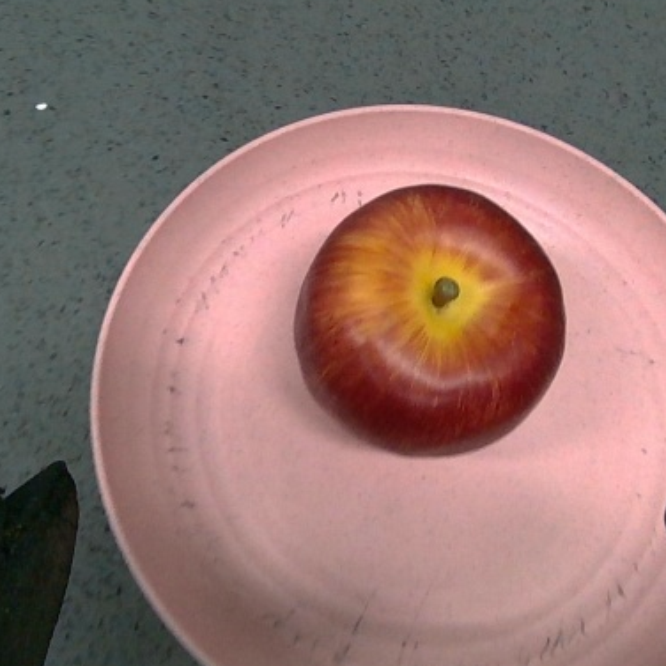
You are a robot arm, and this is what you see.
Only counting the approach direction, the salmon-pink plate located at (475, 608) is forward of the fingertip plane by 3.0 in.
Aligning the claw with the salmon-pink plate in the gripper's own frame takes 1.8 in to the right and 4.5 in down.
